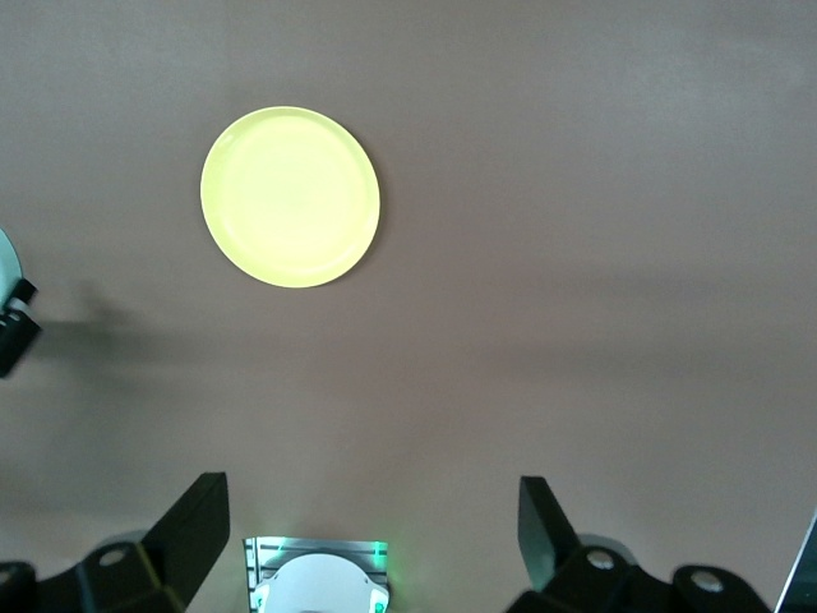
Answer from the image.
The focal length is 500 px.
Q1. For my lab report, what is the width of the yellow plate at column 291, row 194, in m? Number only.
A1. 0.187

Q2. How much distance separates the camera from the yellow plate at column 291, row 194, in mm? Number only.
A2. 525

